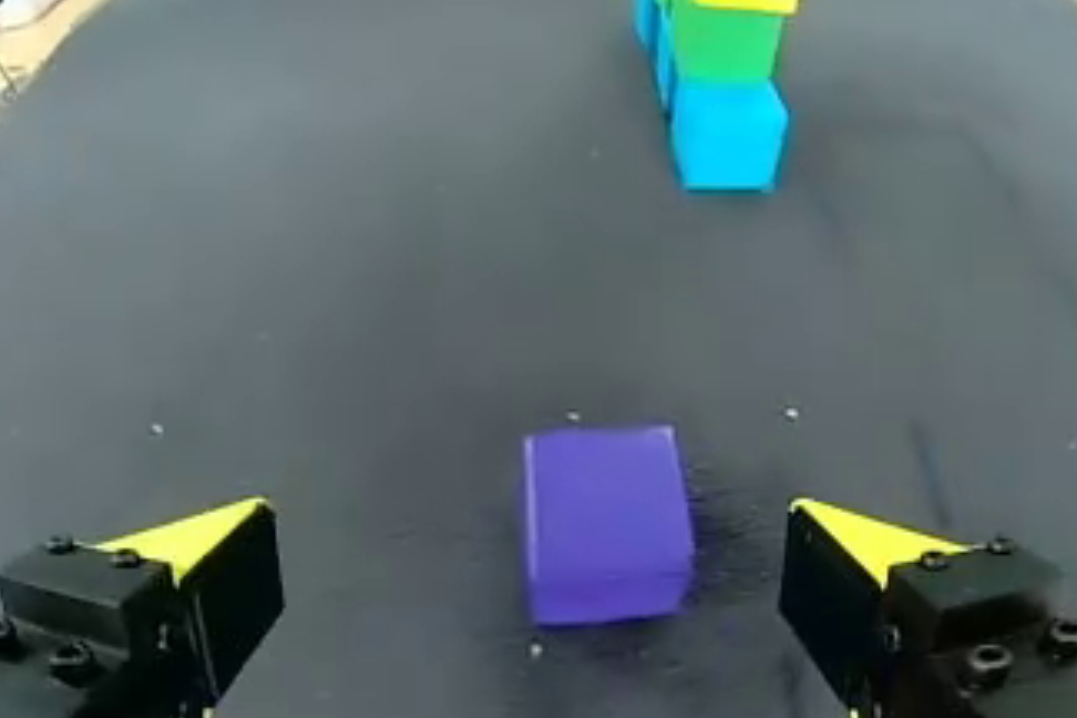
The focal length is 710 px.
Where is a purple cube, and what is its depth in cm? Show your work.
Position in the image: (609, 520)
Edge pixels: (523, 526), (693, 526)
Apparent size = 693 - 523 = 170 px
Physical size ≈ 3.0 cm
Distance = focal length × physical size / apparent size = 710 × 3.0 / 170 = 12.5 cm
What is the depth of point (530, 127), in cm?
24.8
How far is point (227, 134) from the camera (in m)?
0.252
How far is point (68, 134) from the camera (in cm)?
26.1
